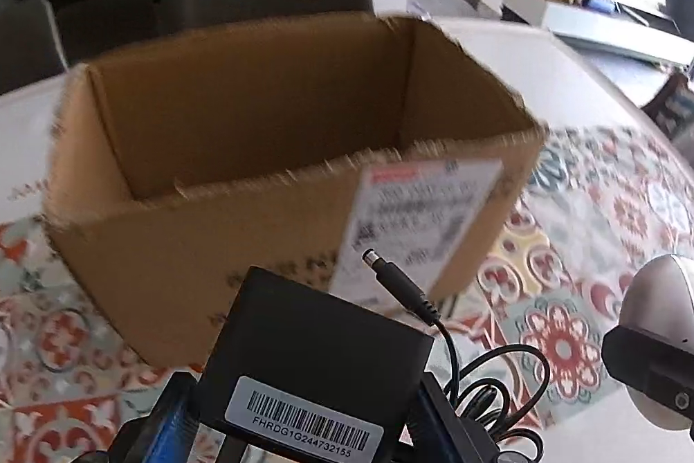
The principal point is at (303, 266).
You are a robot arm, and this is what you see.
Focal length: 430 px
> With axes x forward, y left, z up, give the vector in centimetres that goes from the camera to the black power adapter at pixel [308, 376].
(10.0, -0.2, -2.4)
